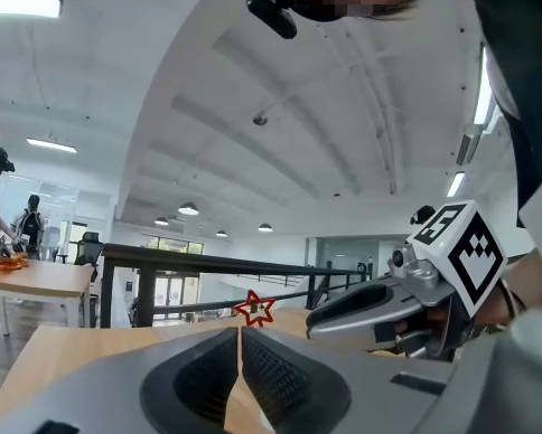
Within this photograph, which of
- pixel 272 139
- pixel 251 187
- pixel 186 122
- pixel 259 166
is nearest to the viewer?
pixel 186 122

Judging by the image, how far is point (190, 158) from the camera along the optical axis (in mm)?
4415

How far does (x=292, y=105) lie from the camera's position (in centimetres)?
283.0

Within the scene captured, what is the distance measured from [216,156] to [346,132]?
128.42 inches

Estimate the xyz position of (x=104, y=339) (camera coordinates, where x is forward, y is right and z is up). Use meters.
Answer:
(0.249, -0.445, -0.328)

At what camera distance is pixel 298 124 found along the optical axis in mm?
3277

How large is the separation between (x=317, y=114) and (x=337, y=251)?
503.3 centimetres

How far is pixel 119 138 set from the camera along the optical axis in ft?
10.137

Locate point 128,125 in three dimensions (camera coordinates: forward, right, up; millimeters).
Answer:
(2847, -3096, 2230)

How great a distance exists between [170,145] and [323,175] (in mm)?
4499

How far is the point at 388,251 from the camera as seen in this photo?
6.061 m

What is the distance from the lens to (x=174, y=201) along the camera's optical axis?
6.579 metres

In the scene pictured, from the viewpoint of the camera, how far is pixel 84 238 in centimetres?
183.0

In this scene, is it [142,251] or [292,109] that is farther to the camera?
[292,109]

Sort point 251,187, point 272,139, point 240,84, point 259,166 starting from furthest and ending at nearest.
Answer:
point 251,187 → point 259,166 → point 272,139 → point 240,84

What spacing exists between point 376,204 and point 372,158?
7.045 ft

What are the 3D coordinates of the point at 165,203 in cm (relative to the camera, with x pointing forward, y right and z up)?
(641.8, -449.1, 71.6)

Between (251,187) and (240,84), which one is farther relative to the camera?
(251,187)

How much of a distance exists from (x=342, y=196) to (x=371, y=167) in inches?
78.70

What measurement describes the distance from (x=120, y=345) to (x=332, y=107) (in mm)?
3809

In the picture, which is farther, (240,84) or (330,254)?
(330,254)

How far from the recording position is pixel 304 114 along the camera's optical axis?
307.3 cm

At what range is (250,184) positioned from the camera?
603.0 cm
